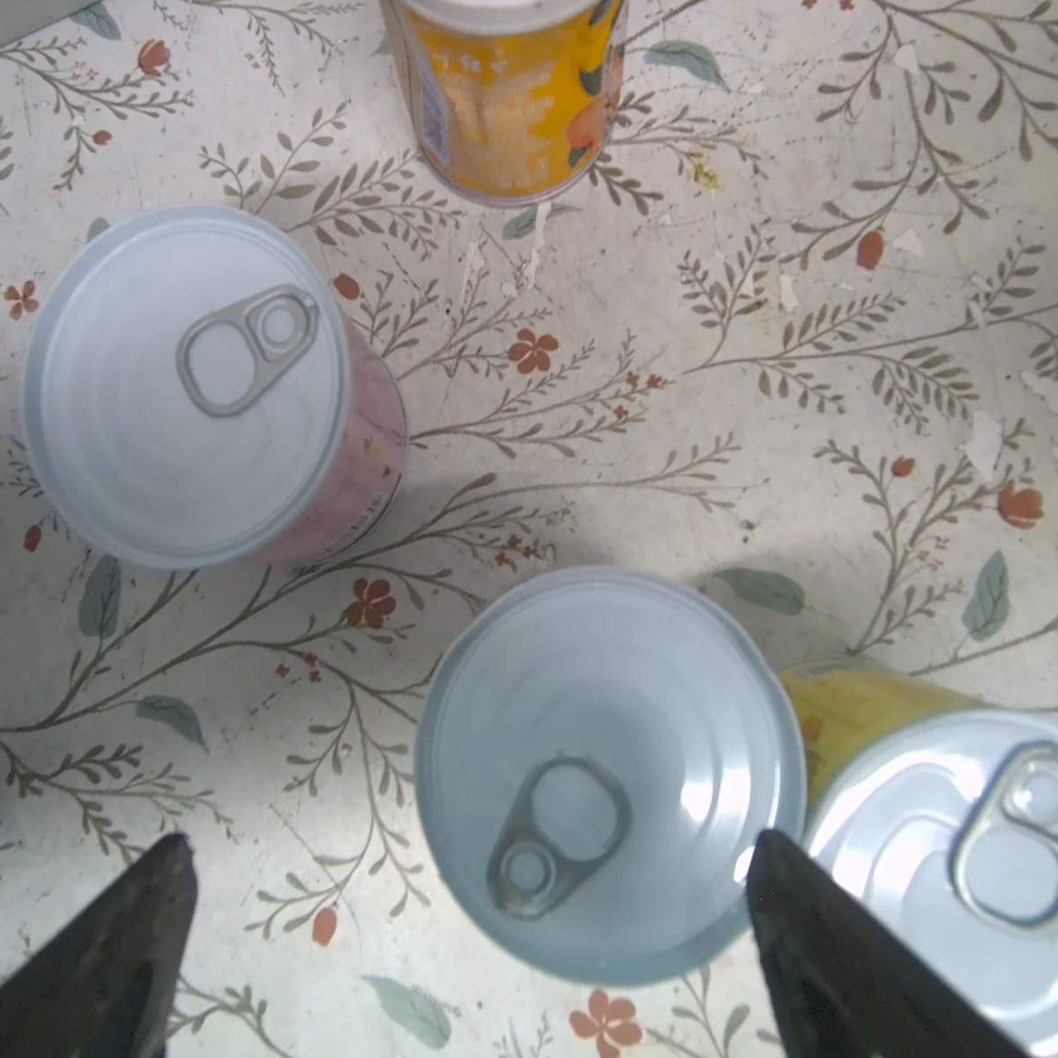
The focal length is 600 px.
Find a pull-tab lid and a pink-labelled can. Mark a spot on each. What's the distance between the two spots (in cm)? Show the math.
Pull-tab lid: at (611, 751), depth ≈ 11.9 cm
Pink-labelled can: at (213, 421), depth ≈ 13.1 cm
Difference across the image ≈ 10.5 cm
Depth difference = 13.1 − 11.9 = 1.2 cm
Straight-line distance = √(difference across the image² + depth difference²) = √(10.5² + 1.2²) = 10.6 cm
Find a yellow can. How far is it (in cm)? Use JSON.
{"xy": [510, 61], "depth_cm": 13.1}
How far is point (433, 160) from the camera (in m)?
0.185
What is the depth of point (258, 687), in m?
0.188
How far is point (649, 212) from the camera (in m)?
0.184
